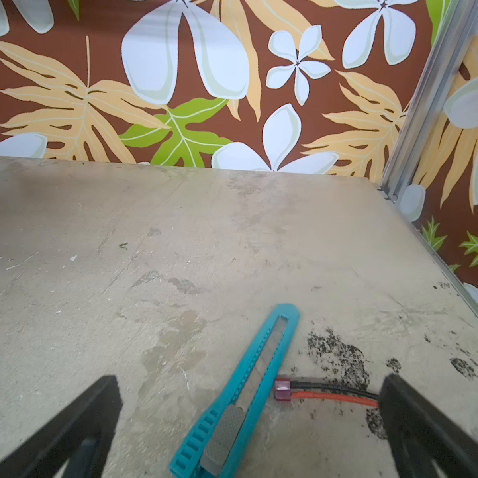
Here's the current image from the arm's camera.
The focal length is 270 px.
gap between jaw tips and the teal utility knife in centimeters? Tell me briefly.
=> 9.0 centimeters from the fingertips.
